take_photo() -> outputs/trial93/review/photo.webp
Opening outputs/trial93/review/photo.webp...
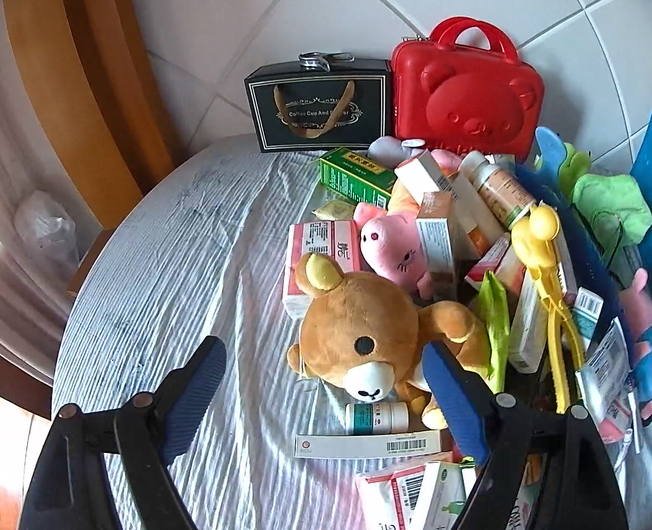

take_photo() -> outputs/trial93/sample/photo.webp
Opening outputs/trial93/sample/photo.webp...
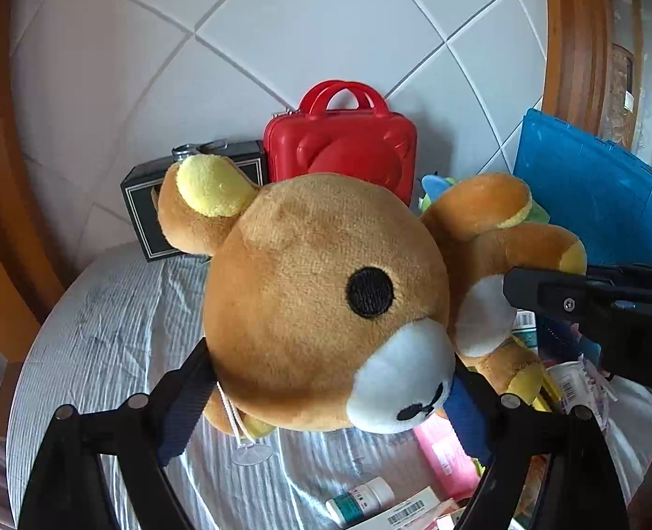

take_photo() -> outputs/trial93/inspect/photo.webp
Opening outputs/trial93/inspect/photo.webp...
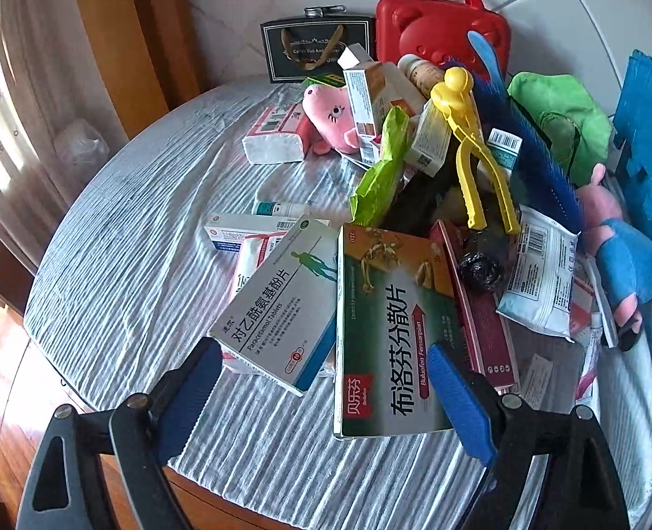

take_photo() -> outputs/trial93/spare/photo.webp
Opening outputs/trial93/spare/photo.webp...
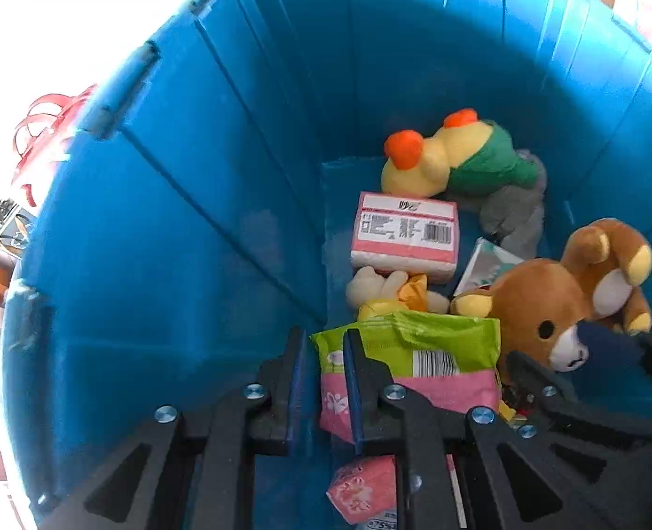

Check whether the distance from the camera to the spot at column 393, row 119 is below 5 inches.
No.
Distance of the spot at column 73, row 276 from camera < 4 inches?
Yes.
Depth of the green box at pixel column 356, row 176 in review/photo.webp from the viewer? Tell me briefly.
Looks like 16.6 inches.
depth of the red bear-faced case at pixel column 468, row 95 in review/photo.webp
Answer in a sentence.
The depth is 14.9 inches.
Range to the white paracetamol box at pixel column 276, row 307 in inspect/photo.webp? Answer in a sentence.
The camera is 7.0 inches from the white paracetamol box at pixel column 276, row 307 in inspect/photo.webp.
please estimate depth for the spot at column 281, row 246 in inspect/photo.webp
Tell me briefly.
Maybe 8.1 inches.
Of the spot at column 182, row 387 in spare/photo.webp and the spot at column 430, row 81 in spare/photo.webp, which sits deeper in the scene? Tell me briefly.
Farther: the spot at column 430, row 81 in spare/photo.webp
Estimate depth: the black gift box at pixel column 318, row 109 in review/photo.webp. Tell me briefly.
19.4 inches.
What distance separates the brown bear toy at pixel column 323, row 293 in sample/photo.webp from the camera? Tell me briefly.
Approximately 3.2 inches.
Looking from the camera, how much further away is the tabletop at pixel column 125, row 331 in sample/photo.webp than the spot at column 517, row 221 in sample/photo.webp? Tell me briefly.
10.8 inches more distance.
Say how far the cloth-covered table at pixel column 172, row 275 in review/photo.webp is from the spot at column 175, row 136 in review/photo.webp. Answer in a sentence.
They're about 17.7 inches apart.
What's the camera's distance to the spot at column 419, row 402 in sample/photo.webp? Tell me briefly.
About 3.1 inches.
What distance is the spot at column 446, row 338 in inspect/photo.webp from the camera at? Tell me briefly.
Somewhere near 6.8 inches.
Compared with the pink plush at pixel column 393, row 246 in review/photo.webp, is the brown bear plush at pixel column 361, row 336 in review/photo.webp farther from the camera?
No.
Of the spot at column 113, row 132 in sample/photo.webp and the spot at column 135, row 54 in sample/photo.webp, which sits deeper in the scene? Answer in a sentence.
The more distant is the spot at column 113, row 132 in sample/photo.webp.
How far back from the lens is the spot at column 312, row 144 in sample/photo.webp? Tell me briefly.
Somewhere near 17.6 inches.
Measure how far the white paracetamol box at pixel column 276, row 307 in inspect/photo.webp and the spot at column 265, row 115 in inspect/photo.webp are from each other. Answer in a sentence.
I get 14.1 inches.
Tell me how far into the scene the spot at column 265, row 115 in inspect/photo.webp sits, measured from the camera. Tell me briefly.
Depth: 16.1 inches.
